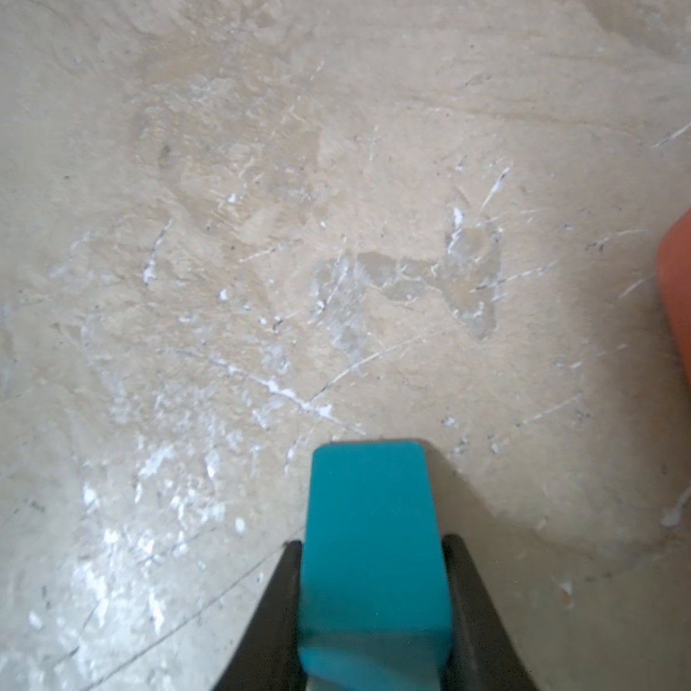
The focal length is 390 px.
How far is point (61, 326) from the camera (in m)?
0.11
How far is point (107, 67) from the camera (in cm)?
12.3
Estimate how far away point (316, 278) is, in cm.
11.3
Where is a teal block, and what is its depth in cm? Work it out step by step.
Position in the image: (374, 584)
Edge pixels: (301, 565), (444, 565)
Span in pixels = 444 - 301 = 143 px
Actual span: about 2.9 cm
Depth = focal length * actual span / span in pixels = 390 * 2.9 / 143 = 7.9 cm
